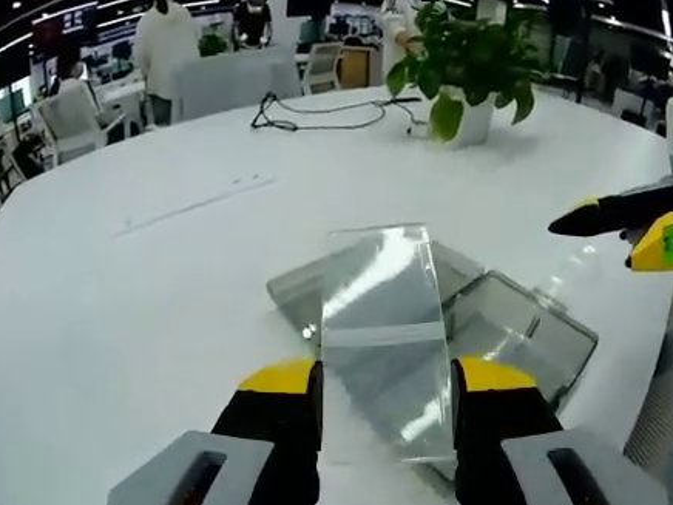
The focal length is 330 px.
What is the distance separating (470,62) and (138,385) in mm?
703

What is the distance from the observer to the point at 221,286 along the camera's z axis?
0.333 meters

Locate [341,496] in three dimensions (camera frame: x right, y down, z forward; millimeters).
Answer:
(-4, 160, 169)

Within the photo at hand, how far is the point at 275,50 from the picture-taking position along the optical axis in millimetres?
1040

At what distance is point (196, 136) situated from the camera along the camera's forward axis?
76.7cm

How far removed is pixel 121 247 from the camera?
1.287 feet

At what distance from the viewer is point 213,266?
35.9cm

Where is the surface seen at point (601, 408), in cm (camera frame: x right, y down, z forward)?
(20.7, 13.9, 17.9)

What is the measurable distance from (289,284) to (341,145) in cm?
43.5

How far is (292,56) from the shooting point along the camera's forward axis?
1079 mm

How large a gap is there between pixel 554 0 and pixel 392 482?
7.196 feet

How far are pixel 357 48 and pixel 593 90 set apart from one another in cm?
372.5

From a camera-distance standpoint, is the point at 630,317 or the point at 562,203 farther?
the point at 562,203

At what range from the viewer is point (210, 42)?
238.8 cm

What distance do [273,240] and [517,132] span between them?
0.734 m

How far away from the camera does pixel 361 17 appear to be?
4318 millimetres

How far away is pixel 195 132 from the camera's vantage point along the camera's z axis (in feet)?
2.667

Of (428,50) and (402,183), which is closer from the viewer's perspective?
(402,183)

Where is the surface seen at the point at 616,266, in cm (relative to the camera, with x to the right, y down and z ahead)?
(35.5, 3.0, 30.5)

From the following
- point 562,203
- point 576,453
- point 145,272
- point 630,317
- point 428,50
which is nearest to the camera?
point 576,453

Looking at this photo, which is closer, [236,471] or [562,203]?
[236,471]

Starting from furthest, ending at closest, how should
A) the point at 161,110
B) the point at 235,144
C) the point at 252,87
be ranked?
the point at 161,110 > the point at 252,87 > the point at 235,144

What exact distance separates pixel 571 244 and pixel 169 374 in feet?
1.581
